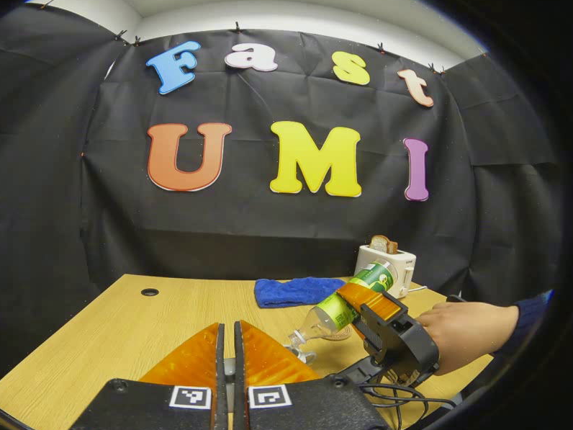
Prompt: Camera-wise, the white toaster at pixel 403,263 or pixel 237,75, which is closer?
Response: the white toaster at pixel 403,263

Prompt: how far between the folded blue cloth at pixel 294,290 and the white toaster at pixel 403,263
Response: about 33.0 centimeters

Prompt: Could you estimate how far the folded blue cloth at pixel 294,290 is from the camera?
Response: about 60.8 centimeters

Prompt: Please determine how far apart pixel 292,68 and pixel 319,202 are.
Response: about 65.1 centimeters

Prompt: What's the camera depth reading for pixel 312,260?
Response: about 76.7 centimeters

